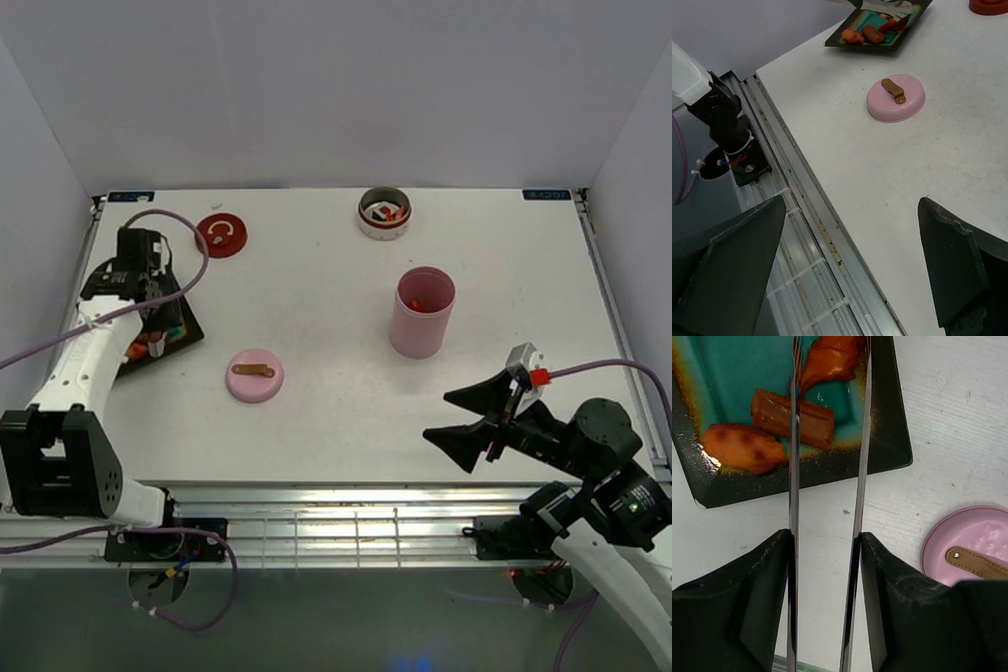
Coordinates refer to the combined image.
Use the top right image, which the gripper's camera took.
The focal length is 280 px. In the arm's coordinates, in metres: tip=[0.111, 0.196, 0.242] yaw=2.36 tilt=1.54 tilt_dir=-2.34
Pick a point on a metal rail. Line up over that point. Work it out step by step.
Metal rail: at (813, 231)
Going straight down, the gripper lands at: (909, 298)
Offset right in the image ≈ -0.136 m
Offset up in the image ≈ 0.102 m
Image right, in the arm's axes = (cos(yaw), sin(yaw)) = (cos(2.36), sin(2.36)) = (-0.710, 0.704)
Image up, in the arm's axes = (-sin(yaw), cos(yaw)) = (-0.704, -0.710)
Move = offset right × image right + offset up × image up = -0.136 × (-0.710, 0.704) + 0.102 × (-0.704, -0.710) = (0.025, -0.168) m
Target = tip + move = (0.111, 0.196) + (0.025, -0.168) = (0.136, 0.028) m
Length of the move = √(0.025² + (-0.168)²) = 0.170 m
Lined up before the move (within 0.02 m)? 0.170 ≥ 0.02, so no
